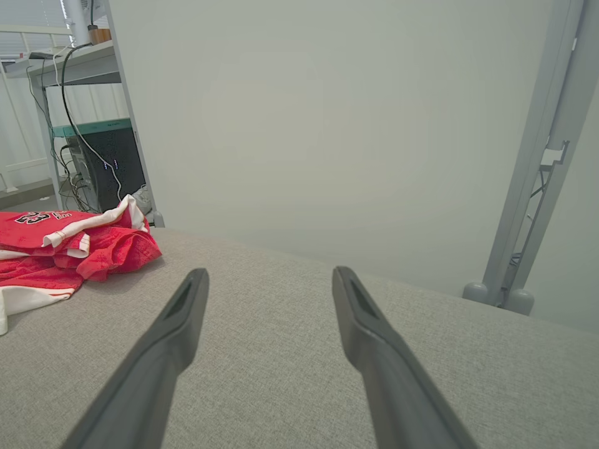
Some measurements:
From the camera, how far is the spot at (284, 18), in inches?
I'd estimate 24.4 in.
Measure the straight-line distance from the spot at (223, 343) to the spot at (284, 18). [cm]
Around 61.7 cm.
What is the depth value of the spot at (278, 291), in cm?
Roughly 35.9 cm from the viewpoint.
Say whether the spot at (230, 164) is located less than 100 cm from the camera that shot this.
Yes
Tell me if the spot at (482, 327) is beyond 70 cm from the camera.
No
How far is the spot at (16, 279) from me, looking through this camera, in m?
Roughly 0.334 m.
